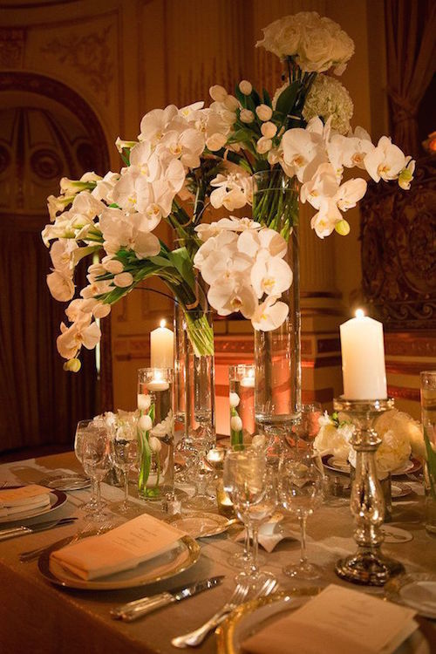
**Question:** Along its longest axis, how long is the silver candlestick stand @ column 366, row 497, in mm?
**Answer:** Best guess, 283 mm.

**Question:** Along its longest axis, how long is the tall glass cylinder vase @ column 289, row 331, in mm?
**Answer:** Best guess, 518 mm.

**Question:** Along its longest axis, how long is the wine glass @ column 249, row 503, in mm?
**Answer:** Best guess, 219 mm.

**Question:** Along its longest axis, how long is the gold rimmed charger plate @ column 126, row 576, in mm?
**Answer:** Best guess, 237 mm.

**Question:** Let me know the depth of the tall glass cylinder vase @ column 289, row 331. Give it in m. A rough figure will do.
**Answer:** The tall glass cylinder vase @ column 289, row 331 sits about 1.74 m away.

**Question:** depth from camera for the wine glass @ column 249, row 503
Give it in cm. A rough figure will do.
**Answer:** It's roughly 141 cm from the lens.

